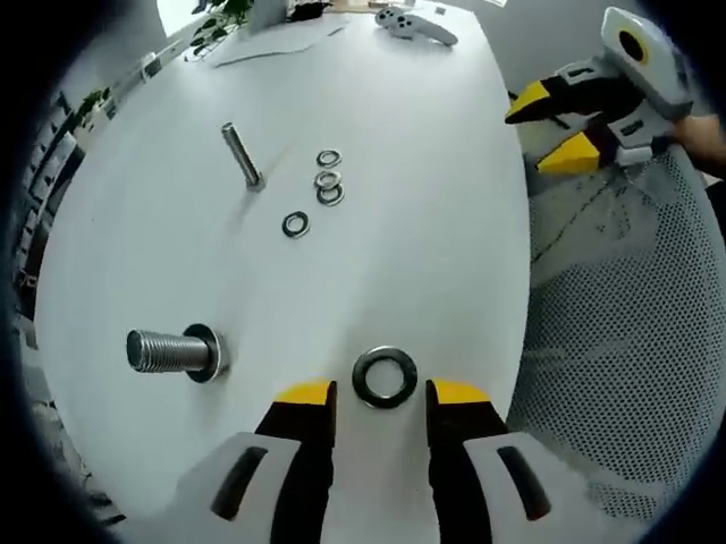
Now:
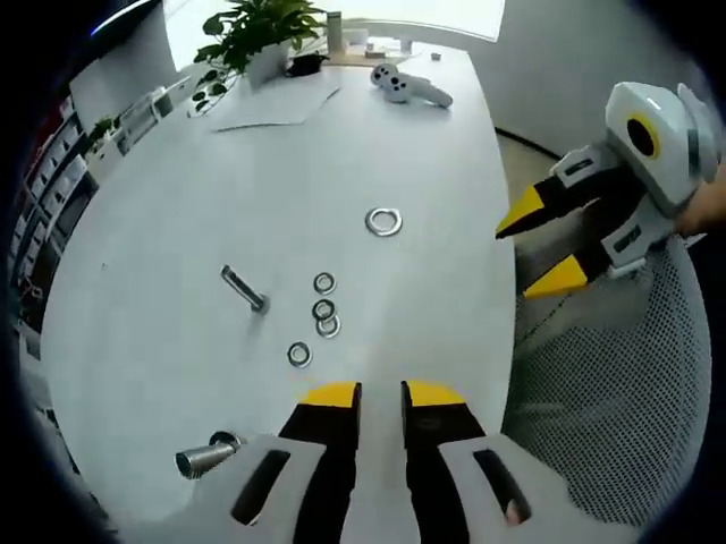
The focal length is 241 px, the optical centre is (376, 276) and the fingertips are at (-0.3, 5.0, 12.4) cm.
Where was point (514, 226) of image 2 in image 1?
[522, 112]
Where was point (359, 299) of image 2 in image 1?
[363, 186]
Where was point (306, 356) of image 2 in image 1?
[304, 225]
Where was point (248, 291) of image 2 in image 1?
[247, 161]
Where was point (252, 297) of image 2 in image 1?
[249, 169]
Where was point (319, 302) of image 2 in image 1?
[321, 173]
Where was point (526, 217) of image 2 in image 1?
[534, 103]
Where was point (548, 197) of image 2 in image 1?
[553, 91]
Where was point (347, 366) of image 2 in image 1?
[349, 249]
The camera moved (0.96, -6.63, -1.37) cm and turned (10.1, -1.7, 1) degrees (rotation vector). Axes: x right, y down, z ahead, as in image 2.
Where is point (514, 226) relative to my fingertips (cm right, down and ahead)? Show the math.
Same point in image 1: (522, 112)
Lens distortion: too large to triangulate
Depth by eye ≈ 15.8 cm
Right of the camera ≈ 10.4 cm
Down from the camera ≈ -3.8 cm
From the fingertips = (right, down, depth) - fingertips = (10.4, -3.8, 15.8) - (-0.3, 5.0, 12.4) = (10.7, -8.8, 3.4) cm
Between the fingers? no
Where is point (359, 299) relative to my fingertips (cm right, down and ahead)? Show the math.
Same point in image 1: (363, 186)
Lens distortion: too large to triangulate
Depth by eye ≈ 19.3 cm
Right of the camera = (x - centre x) × depth / focal length = (359 - 376) × 19.3 / 241 = -1.4 cm
Down from the camera = (y - centre y) × depth / focal length = (299 - 276) × 19.3 / 241 = 1.8 cm
From the fingertips = (right, down, depth) - fingertips = (-1.4, 1.8, 19.3) - (-0.3, 5.0, 12.4) = (-1.1, -3.2, 6.9) cm
Between the fingers? no
